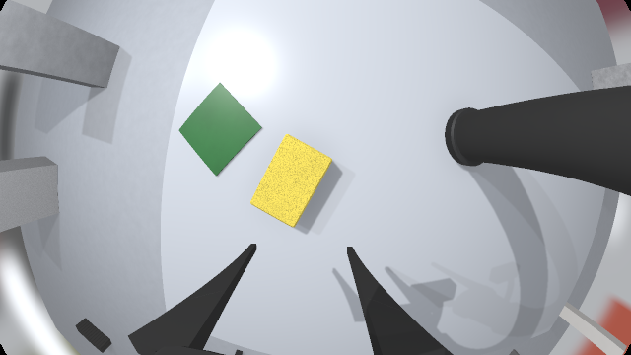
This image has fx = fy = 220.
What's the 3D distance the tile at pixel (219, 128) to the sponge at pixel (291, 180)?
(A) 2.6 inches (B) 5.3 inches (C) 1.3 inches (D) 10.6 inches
(B) 5.3 inches
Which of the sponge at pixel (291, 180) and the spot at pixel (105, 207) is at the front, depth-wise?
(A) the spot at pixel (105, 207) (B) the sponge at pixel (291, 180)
(B) the sponge at pixel (291, 180)
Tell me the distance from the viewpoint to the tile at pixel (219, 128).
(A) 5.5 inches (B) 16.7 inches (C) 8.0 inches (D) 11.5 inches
(D) 11.5 inches
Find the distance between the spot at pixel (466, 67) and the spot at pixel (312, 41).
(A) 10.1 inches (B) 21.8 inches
(A) 10.1 inches
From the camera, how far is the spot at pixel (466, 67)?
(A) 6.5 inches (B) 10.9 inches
(B) 10.9 inches
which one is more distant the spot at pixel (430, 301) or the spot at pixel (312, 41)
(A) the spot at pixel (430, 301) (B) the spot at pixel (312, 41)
(A) the spot at pixel (430, 301)
